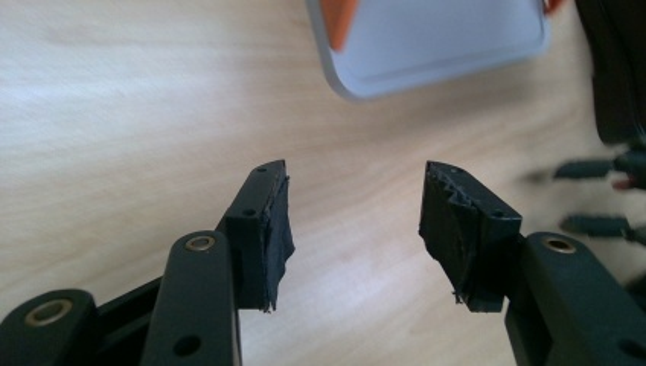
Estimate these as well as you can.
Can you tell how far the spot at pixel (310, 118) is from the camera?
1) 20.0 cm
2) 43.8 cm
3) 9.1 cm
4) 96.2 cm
1

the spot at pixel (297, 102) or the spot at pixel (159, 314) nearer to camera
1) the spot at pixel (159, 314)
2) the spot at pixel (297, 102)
1

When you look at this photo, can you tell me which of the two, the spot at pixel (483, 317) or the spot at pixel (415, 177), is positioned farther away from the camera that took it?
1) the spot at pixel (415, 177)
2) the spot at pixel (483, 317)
2

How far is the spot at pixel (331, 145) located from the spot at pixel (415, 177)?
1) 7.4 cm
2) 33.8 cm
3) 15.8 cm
1

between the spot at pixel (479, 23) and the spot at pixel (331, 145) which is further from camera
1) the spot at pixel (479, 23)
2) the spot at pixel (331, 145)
1

